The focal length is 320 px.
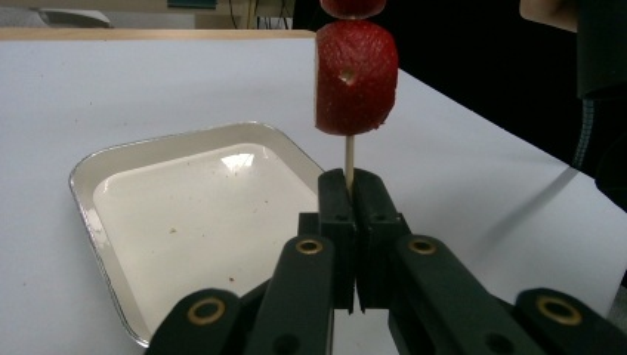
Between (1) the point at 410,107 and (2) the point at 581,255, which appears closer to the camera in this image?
(2) the point at 581,255

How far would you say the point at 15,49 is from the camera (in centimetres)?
30.9

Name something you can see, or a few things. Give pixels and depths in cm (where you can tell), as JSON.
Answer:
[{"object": "thin wooden skewer", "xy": [349, 157]}, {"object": "shallow white metal tray", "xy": [148, 215], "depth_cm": 19.7}]

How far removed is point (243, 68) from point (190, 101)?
109 millimetres

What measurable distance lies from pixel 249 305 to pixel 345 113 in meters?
0.052

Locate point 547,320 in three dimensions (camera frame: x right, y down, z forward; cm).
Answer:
(3.9, 2.4, 5.3)

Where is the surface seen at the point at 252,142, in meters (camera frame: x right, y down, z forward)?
(-0.053, -0.030, 0.276)

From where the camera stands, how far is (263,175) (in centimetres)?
25.0

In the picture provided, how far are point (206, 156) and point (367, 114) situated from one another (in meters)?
0.194

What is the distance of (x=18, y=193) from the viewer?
19.1 cm

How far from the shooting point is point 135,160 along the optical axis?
0.729ft

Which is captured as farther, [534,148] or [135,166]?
[534,148]

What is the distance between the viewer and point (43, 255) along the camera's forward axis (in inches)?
6.56

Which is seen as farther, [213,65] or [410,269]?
[213,65]

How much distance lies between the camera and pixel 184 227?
7.76 inches

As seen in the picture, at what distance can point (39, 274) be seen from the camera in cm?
15.9

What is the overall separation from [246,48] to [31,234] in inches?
13.86

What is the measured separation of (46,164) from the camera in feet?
0.695
